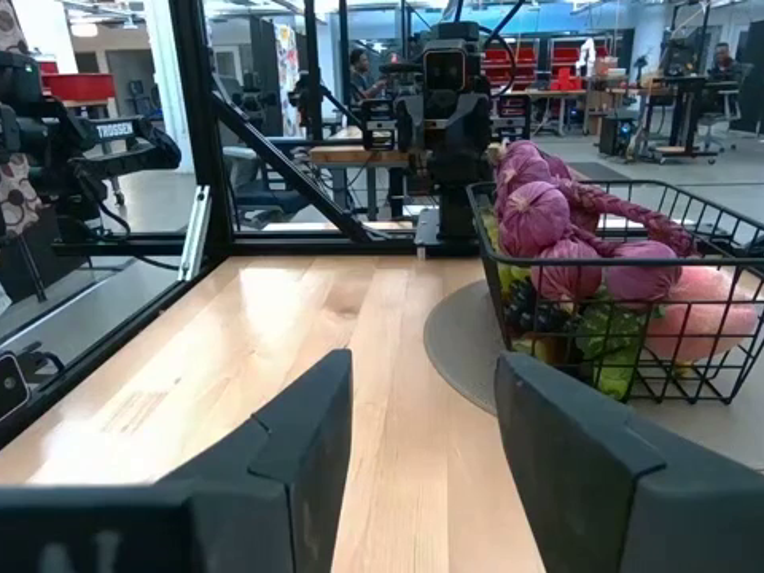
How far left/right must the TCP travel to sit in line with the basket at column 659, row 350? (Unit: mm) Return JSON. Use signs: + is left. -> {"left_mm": -200}
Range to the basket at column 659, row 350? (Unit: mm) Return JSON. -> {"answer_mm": 396}
